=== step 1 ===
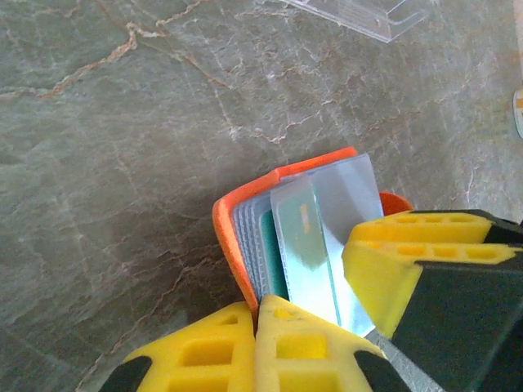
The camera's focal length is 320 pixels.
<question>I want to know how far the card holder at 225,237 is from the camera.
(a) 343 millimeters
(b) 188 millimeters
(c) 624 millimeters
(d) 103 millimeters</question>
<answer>d</answer>
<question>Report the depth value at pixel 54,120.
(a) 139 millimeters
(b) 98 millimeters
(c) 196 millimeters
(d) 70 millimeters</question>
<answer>b</answer>
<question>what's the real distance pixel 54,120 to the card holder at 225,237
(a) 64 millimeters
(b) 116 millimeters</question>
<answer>a</answer>
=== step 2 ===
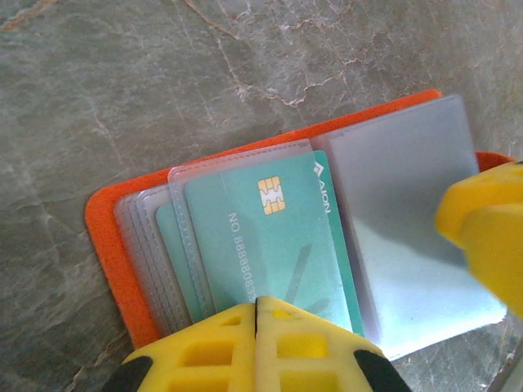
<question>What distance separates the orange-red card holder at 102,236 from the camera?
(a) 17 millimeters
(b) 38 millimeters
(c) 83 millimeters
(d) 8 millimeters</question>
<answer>c</answer>
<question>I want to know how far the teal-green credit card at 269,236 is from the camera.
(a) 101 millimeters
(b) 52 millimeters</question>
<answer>a</answer>
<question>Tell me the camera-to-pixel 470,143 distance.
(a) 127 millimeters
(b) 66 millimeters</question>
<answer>a</answer>
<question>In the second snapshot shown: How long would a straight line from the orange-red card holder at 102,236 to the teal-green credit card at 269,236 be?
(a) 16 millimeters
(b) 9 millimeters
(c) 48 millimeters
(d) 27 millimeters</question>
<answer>c</answer>
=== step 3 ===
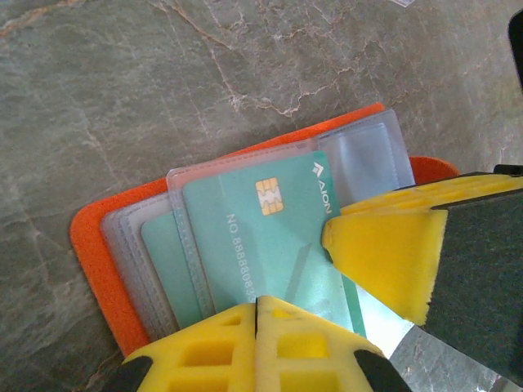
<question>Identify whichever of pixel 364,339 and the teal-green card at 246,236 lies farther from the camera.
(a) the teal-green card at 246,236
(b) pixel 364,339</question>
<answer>a</answer>
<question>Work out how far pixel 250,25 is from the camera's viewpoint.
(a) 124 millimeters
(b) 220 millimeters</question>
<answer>a</answer>
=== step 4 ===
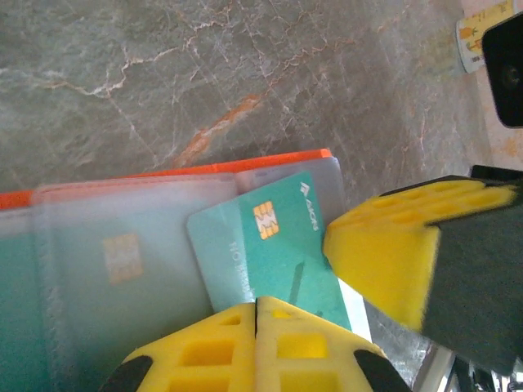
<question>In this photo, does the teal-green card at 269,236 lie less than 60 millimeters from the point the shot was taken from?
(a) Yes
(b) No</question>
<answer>b</answer>
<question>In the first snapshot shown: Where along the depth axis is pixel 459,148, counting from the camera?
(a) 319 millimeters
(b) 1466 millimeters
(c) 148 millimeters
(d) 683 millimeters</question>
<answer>a</answer>
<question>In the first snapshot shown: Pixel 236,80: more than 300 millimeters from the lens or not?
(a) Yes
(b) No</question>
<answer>b</answer>
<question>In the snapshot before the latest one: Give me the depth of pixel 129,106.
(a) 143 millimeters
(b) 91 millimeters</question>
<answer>b</answer>
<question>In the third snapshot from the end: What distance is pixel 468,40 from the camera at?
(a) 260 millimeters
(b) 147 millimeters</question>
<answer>a</answer>
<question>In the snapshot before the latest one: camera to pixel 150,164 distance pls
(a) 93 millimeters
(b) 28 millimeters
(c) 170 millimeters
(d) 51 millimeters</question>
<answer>a</answer>
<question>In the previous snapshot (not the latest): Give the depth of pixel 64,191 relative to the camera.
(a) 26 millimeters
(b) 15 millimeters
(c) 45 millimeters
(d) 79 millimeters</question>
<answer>d</answer>
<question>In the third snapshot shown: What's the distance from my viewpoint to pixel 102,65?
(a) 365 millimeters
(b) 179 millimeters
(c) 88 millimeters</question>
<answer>c</answer>
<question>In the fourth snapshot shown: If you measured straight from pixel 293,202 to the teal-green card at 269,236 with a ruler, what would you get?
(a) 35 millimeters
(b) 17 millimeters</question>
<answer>b</answer>
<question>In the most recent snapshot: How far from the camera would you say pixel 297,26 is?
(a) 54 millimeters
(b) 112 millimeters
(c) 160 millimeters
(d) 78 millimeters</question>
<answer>c</answer>
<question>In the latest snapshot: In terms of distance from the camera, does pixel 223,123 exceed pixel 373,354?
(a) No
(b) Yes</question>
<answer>b</answer>
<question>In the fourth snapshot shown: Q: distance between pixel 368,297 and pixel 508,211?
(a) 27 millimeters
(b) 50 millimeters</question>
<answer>b</answer>
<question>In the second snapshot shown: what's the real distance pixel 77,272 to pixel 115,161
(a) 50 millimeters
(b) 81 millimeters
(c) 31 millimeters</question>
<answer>c</answer>
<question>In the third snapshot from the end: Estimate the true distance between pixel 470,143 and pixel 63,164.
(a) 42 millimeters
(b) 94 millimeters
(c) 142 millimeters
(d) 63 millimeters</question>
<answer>c</answer>
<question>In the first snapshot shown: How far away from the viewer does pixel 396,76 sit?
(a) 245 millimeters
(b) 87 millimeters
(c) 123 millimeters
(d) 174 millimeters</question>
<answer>a</answer>
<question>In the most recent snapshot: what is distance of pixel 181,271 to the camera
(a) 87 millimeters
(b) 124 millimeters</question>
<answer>a</answer>
